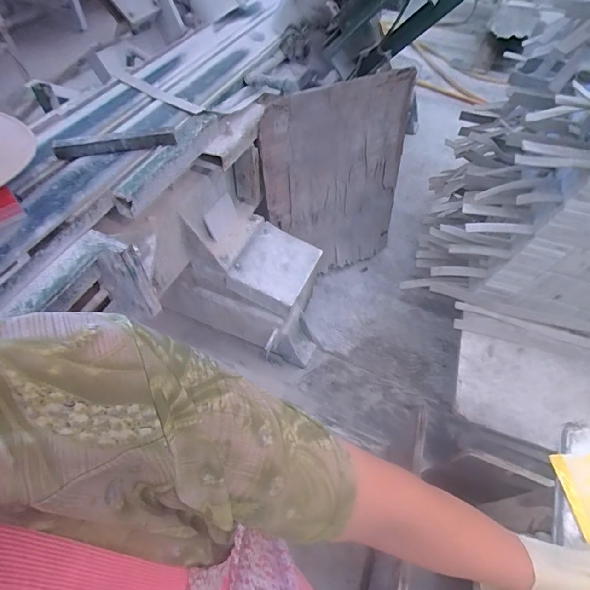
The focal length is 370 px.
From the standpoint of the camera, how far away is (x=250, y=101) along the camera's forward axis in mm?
1149

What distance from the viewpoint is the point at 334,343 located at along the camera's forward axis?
146.9 centimetres

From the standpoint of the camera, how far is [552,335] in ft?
3.932

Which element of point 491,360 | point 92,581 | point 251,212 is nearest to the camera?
point 92,581

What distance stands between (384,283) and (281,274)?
2.032 ft

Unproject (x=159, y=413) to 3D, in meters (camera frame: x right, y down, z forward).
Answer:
(-0.062, 0.054, 0.169)

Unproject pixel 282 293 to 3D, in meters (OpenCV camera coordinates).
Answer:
(-0.040, -0.005, 1.166)

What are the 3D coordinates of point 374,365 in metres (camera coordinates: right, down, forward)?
(0.302, 0.267, 1.407)

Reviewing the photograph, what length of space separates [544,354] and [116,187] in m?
1.295

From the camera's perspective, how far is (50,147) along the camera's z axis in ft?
2.718

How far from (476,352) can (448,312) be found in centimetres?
37.3

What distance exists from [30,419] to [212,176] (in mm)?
1137

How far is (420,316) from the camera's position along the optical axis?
153.2cm

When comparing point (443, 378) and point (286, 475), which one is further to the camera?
point (443, 378)

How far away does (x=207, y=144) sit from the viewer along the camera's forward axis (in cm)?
97.9

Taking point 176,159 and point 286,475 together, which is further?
point 176,159

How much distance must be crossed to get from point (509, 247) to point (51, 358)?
4.126 feet

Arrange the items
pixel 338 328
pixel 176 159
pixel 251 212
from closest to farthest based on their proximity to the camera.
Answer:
pixel 176 159, pixel 251 212, pixel 338 328

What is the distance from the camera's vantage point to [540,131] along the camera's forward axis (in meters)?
1.050

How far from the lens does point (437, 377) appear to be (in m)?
1.361

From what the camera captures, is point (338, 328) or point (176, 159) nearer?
point (176, 159)

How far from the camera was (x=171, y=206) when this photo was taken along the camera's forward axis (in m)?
1.006

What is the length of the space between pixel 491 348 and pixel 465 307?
0.551 ft
